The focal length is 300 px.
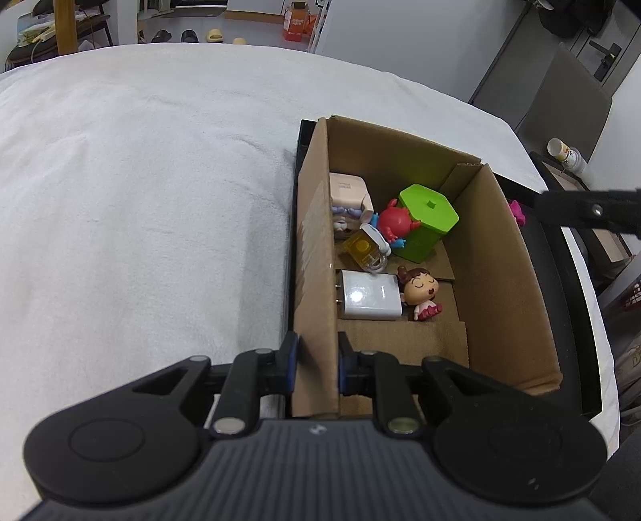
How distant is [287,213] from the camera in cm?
26.9

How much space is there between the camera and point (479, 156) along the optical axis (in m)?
0.449

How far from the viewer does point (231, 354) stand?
196 millimetres

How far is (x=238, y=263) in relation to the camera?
23.2 centimetres

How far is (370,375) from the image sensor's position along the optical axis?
0.099 meters

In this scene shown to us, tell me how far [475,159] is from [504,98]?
143.2 centimetres

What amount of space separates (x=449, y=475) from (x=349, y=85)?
559 mm

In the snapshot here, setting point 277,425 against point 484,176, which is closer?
point 277,425

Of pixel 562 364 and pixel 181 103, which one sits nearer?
pixel 562 364

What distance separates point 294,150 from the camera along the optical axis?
319 mm

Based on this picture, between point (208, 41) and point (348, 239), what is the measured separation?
2.018 metres

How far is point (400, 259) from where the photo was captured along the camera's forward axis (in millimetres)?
256

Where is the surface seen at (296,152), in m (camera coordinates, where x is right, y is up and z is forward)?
(-0.022, 0.128, 0.314)

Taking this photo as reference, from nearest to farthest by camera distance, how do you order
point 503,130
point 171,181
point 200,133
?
point 171,181, point 200,133, point 503,130

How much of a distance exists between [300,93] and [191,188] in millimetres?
261

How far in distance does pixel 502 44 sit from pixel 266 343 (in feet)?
5.971

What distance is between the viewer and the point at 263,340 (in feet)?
0.676

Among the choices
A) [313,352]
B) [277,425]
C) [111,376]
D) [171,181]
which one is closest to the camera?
[277,425]

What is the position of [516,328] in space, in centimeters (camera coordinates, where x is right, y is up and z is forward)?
(14.6, -4.4, 17.8)

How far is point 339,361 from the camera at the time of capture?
4.45 inches

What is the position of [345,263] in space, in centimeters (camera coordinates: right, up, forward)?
(2.4, 0.4, 23.7)

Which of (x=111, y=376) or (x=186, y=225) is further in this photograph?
(x=186, y=225)

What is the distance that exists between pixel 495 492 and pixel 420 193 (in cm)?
23.9
